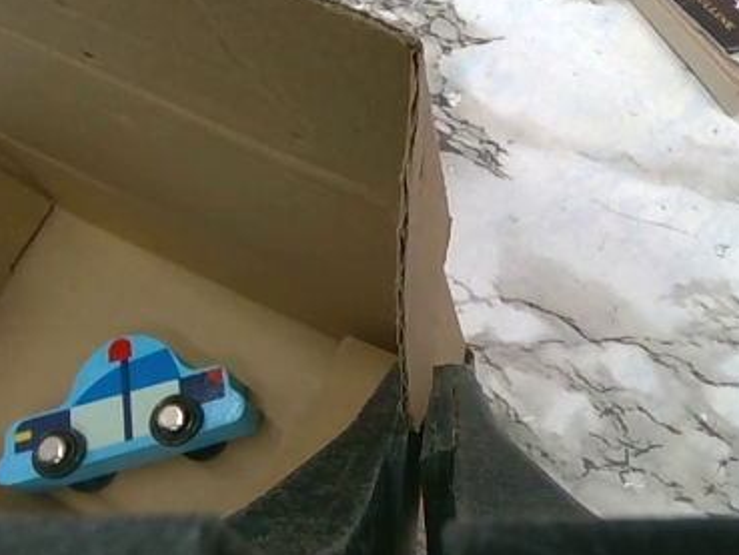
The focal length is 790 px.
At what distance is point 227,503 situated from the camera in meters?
0.264

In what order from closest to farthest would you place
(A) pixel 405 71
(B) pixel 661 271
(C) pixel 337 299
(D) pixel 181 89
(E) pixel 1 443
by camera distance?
(A) pixel 405 71, (D) pixel 181 89, (C) pixel 337 299, (B) pixel 661 271, (E) pixel 1 443

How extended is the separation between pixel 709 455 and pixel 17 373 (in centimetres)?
23.8

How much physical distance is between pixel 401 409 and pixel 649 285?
6.80 inches

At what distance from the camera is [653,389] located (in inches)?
9.87

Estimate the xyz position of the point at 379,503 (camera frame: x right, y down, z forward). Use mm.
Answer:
(1, 24, 83)

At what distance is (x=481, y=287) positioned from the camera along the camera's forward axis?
0.893 ft

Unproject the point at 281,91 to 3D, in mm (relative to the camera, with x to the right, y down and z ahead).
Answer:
(-14, -30, 129)

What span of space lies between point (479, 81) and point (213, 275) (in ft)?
0.399

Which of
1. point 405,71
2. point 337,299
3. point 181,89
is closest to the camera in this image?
point 405,71

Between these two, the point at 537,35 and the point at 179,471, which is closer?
the point at 179,471

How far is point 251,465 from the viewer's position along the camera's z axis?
26.6 centimetres

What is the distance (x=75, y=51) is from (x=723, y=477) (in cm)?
21.5

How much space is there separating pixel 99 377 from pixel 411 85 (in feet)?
0.628

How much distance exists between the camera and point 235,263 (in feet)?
0.818

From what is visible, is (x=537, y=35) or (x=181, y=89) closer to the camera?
(x=181, y=89)

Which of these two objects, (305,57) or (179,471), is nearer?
(305,57)

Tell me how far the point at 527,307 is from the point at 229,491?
0.382ft

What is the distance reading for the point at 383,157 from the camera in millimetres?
132

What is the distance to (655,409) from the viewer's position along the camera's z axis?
0.249 meters

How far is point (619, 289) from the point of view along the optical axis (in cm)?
26.3

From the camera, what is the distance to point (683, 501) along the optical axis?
239 millimetres

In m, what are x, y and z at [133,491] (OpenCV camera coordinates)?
(-0.077, 0.071, 0.271)
